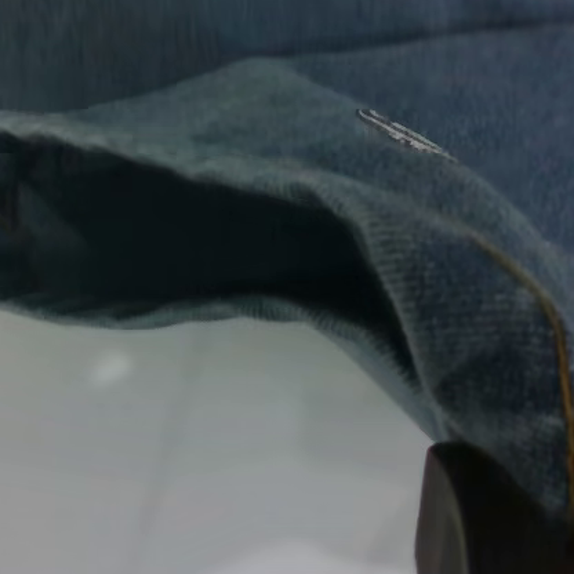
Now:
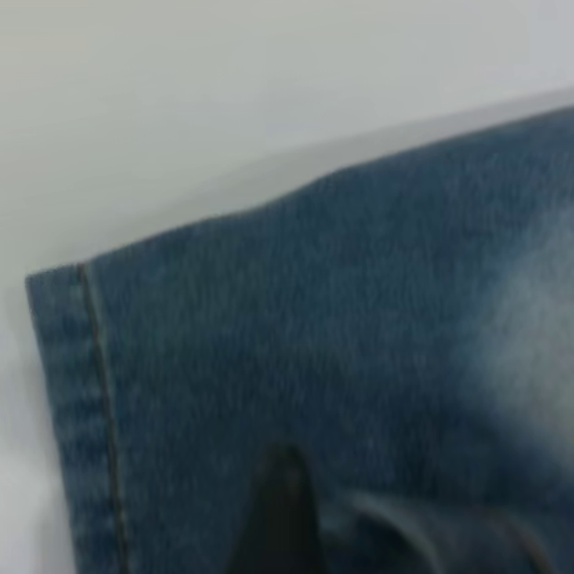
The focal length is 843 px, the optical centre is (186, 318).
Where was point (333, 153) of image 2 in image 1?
out of view
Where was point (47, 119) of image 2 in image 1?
out of view
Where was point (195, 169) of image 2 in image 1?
out of view
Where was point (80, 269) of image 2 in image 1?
out of view
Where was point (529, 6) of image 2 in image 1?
out of view
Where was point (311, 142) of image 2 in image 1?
out of view
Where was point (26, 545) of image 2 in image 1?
out of view
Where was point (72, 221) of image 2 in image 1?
out of view
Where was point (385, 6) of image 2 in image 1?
out of view
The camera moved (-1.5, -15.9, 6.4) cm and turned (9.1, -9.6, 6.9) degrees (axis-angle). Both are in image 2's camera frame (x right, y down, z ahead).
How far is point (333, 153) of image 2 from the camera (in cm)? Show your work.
Match in image 1: out of view, so can't triangulate
Estimated depth ≈ 25.7 cm
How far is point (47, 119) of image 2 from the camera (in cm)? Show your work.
Match in image 1: out of view, so can't triangulate
Estimated depth ≈ 25.3 cm
